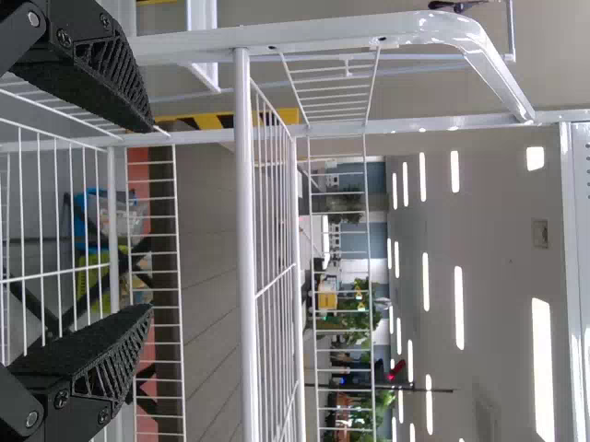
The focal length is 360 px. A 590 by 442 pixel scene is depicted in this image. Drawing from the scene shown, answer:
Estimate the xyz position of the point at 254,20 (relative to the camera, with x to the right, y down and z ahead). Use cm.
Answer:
(-17.1, -85.6, 156.2)

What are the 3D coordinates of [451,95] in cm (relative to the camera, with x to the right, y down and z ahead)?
(62.0, -48.4, 142.2)

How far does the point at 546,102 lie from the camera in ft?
4.484

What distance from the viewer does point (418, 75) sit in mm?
1444

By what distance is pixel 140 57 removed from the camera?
0.852 ft

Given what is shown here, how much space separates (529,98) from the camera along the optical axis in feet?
4.515

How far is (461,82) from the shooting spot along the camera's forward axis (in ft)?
4.650

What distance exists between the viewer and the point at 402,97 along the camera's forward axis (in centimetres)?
145.2

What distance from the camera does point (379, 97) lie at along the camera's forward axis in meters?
1.467

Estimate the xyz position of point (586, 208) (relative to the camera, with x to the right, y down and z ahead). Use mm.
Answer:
(366, -11, 448)

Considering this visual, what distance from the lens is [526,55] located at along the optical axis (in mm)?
1382

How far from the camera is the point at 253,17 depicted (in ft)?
5.130
